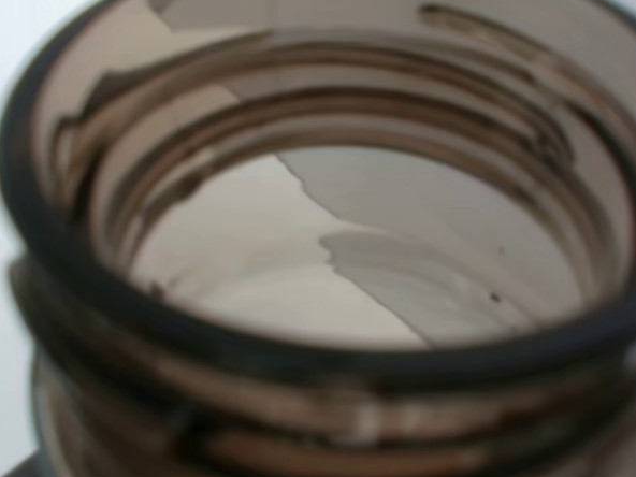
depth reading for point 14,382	12 in
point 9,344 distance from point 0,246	2 in
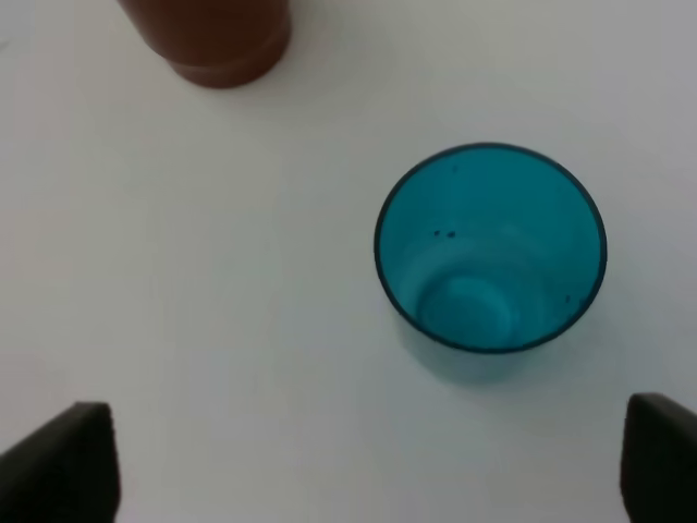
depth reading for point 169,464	11 in
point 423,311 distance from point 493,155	3 in
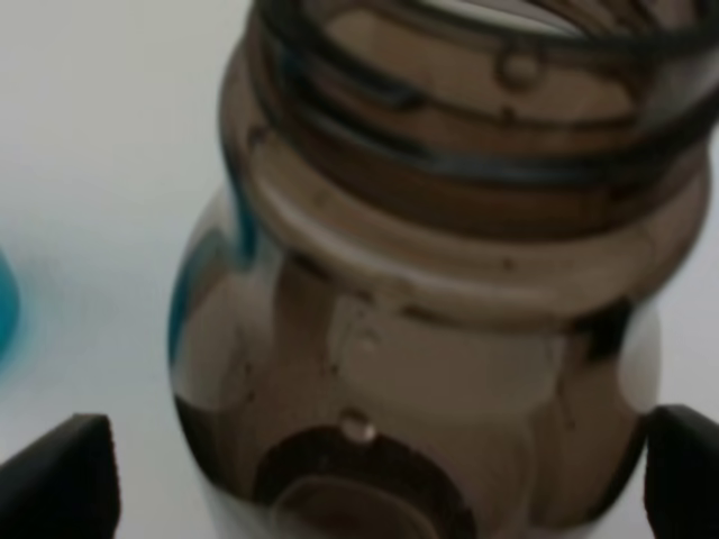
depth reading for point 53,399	10 in
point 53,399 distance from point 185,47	8 in
